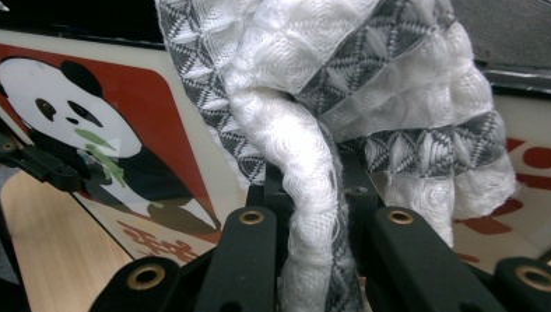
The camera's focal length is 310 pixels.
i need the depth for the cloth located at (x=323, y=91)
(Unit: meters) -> 0.074 m
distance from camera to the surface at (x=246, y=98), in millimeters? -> 73 mm
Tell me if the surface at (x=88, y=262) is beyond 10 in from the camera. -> Yes
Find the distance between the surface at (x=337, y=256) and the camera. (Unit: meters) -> 0.071 m
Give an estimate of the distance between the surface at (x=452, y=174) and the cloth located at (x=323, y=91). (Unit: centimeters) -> 4.0 cm
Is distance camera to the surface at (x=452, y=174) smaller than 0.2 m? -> Yes
